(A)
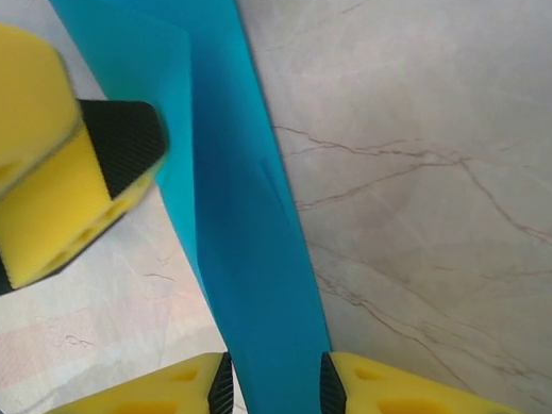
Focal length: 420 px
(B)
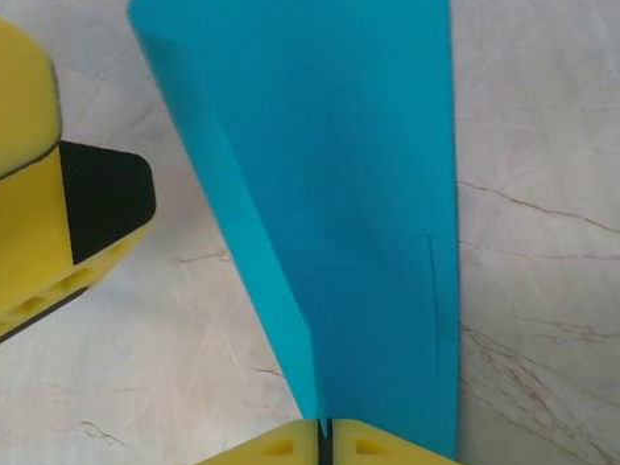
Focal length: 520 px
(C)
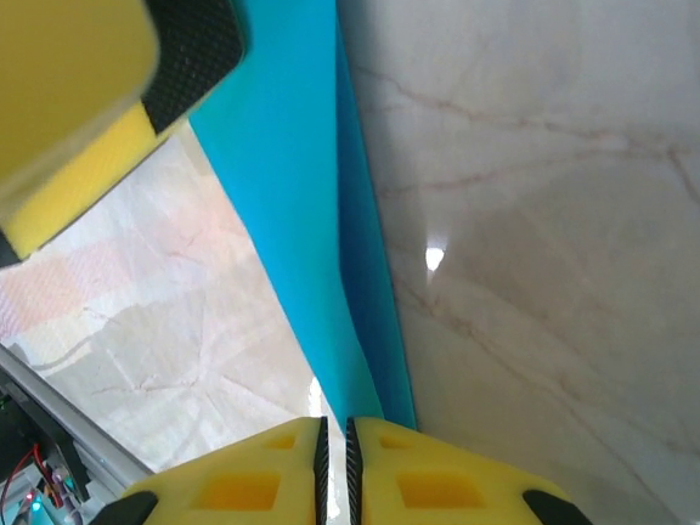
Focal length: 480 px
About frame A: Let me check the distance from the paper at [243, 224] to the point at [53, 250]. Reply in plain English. Best guess: 5.4 centimeters.
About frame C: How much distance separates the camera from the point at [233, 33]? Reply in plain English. About 7.6 centimeters from the camera.
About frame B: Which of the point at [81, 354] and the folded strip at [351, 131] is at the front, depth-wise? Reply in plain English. The closer one is the folded strip at [351, 131].
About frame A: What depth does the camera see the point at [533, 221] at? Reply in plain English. Roughly 6.9 centimeters from the viewpoint.
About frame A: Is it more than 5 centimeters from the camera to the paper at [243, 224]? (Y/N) Y
